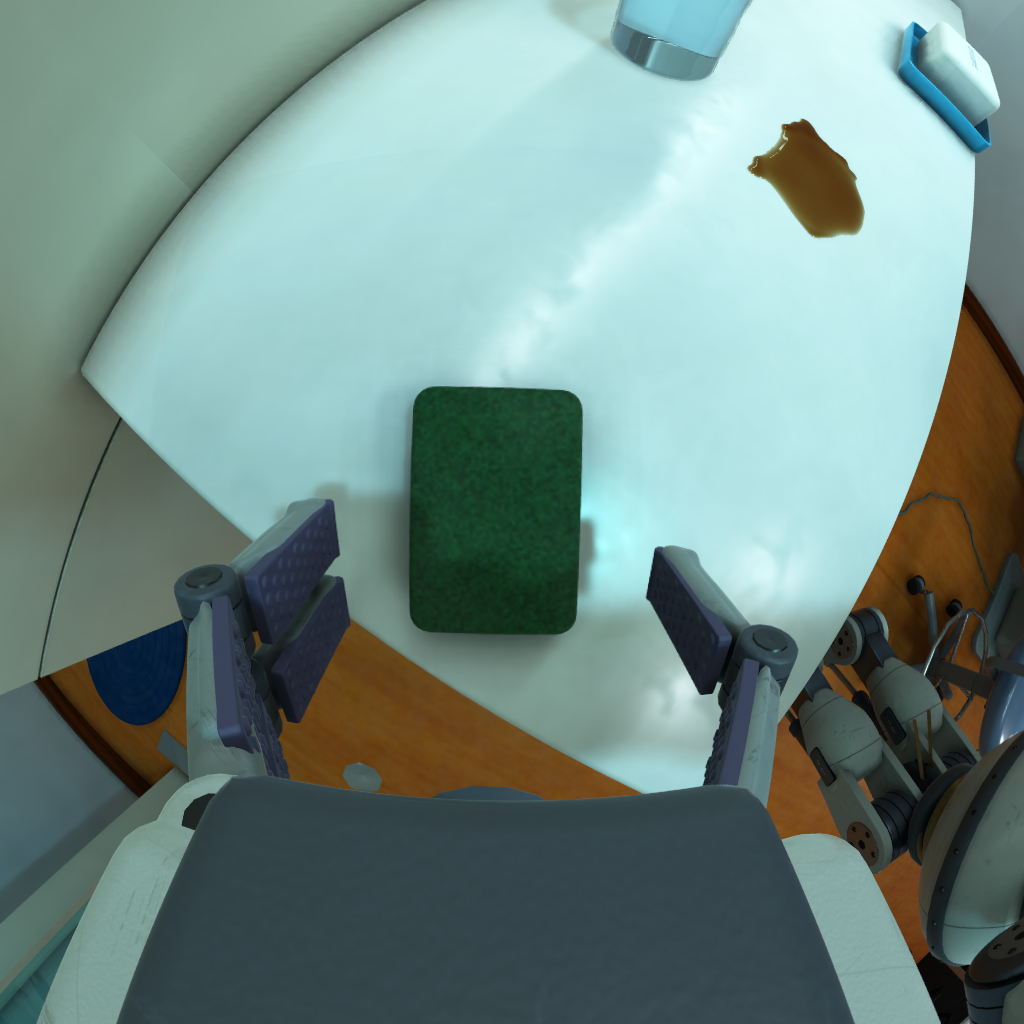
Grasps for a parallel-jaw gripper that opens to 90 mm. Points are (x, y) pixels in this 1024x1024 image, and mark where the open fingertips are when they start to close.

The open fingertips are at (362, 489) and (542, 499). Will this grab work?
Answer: No

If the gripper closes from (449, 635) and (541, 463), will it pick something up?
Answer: No

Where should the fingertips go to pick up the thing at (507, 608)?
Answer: [[394, 509], [594, 511]]

